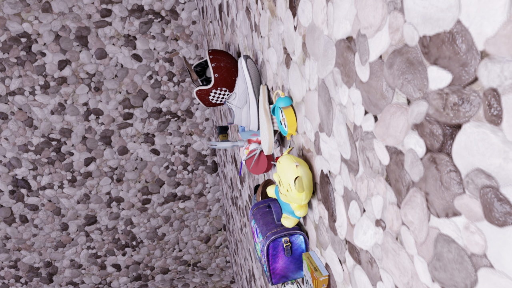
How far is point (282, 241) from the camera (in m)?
1.016
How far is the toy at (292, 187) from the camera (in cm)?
91.9
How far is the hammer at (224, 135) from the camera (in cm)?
132.7
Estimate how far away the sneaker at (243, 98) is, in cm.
122.0
